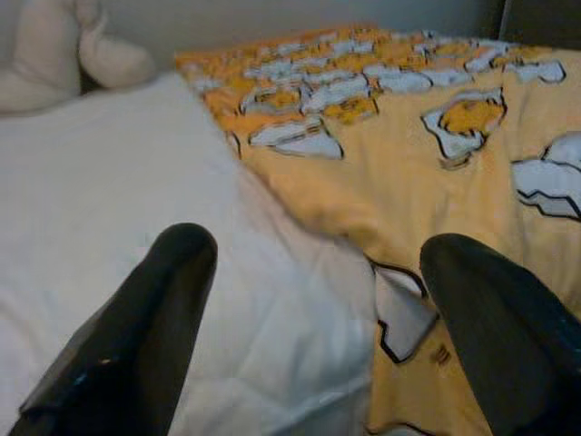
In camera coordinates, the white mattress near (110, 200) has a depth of 53.9 cm.
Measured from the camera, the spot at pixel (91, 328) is 6.3 cm away.
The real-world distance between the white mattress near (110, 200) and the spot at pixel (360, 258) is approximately 37.8 cm.
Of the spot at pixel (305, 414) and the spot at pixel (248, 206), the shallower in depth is the spot at pixel (305, 414).
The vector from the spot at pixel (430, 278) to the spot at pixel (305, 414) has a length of 27.4 cm.
